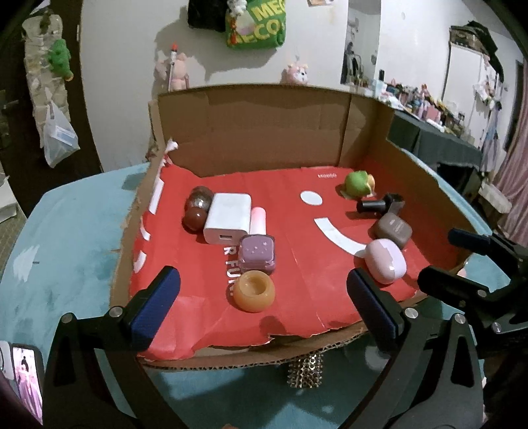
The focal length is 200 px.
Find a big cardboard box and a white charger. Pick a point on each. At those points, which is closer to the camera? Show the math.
Big cardboard box: at (230, 128), depth ≈ 26.7 cm
White charger: at (228, 221), depth ≈ 20.2 cm
Comparison: 20.2 < 26.7
Closer to the camera: white charger
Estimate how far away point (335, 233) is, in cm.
22.9
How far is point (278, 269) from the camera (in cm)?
19.1
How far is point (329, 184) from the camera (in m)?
0.31
